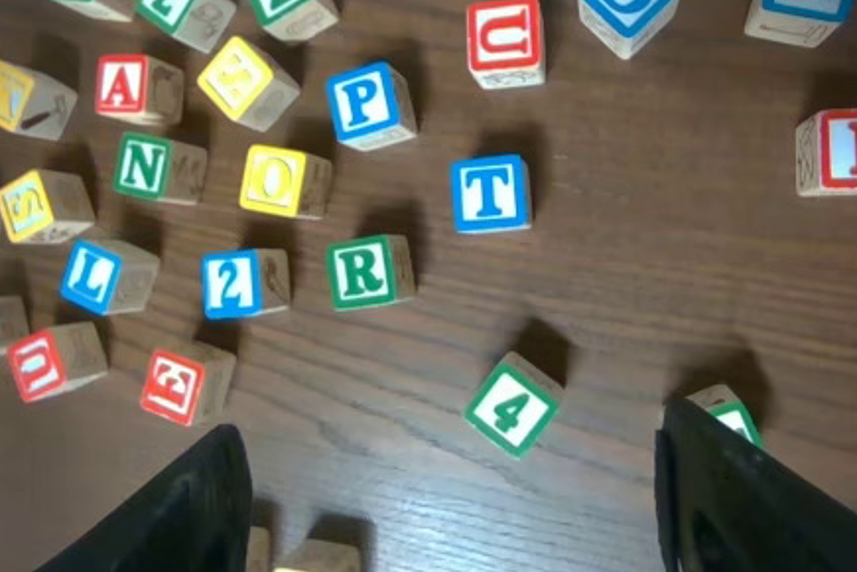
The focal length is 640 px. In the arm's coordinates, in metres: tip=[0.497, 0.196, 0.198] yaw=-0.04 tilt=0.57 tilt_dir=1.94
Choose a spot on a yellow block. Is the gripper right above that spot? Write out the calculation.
Yellow block: at (237, 75)
Spot straight below the gripper: (546, 348)
Gap right in the picture: about -0.140 m
Gap up in the picture: about 0.124 m
Picture right, in the arm's axes = (cos(yaw), sin(yaw)) = (cos(-0.04), sin(-0.04)) = (0.999, -0.040)
Picture up, in the arm's axes = (-sin(yaw), cos(yaw)) = (0.040, 0.999)
Move = gap right * picture right + gap up * picture up = -0.140 * (0.999, -0.040) + 0.124 * (0.040, 0.999) = (-0.135, 0.129) m
Target = tip + move = (0.497, 0.196) + (-0.135, 0.129) = (0.362, 0.325) m
Distance to move = sqrt((-0.135)^2 + 0.129^2) = 0.187 m
Lined up (within 0.02 m)? 0.187 >= 0.02, so no
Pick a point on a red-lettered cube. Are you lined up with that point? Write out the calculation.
Red-lettered cube: at (856, 162)
Spot straight below the gripper: (546, 348)
Gap right in the picture: about 0.116 m
Gap up in the picture: about 0.075 m
Picture right, in the arm's axes = (cos(yaw), sin(yaw)) = (cos(-0.04), sin(-0.04)) = (0.999, -0.040)
Picture up, in the arm's axes = (-sin(yaw), cos(yaw)) = (0.040, 0.999)
Move = gap right * picture right + gap up * picture up = 0.116 * (0.999, -0.040) + 0.075 * (0.040, 0.999) = (0.119, 0.070) m
Target = tip + move = (0.497, 0.196) + (0.119, 0.070) = (0.616, 0.266) m
Distance to move = sqrt(0.119^2 + 0.070^2) = 0.138 m
Lined up (within 0.02 m)? 0.138 >= 0.02, so no
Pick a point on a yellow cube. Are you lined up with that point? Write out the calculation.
Yellow cube: at (286, 186)
Spot straight below the gripper: (546, 348)
Gap right in the picture: about -0.114 m
Gap up in the picture: about 0.072 m
Picture right, in the arm's axes = (cos(yaw), sin(yaw)) = (cos(-0.04), sin(-0.04)) = (0.999, -0.040)
Picture up, in the arm's axes = (-sin(yaw), cos(yaw)) = (0.040, 0.999)
Move = gap right * picture right + gap up * picture up = -0.114 * (0.999, -0.040) + 0.072 * (0.040, 0.999) = (-0.111, 0.076) m
Target = tip + move = (0.497, 0.196) + (-0.111, 0.076) = (0.386, 0.272) m
Distance to move = sqrt((-0.111)^2 + 0.076^2) = 0.135 m
Lined up (within 0.02 m)? 0.135 >= 0.02, so no
